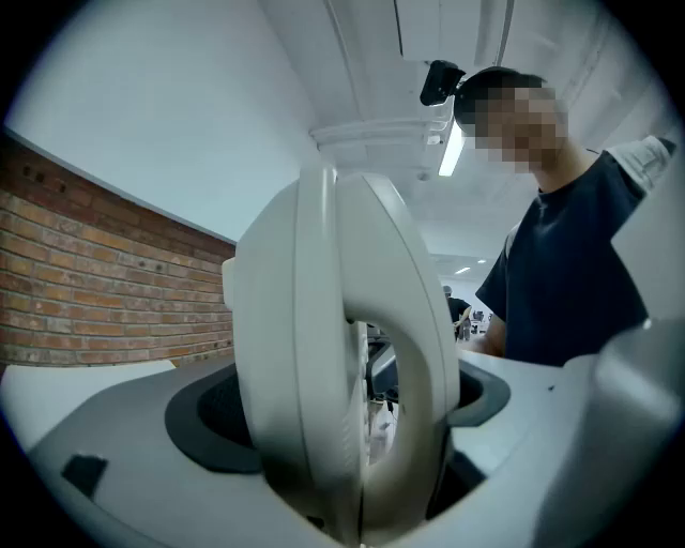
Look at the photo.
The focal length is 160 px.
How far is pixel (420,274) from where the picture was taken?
0.061m
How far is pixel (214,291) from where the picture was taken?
0.808m
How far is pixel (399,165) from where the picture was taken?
1.907m
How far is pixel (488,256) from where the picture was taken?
2.340m
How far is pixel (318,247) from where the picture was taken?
0.063m
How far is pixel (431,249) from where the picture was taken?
2.604m
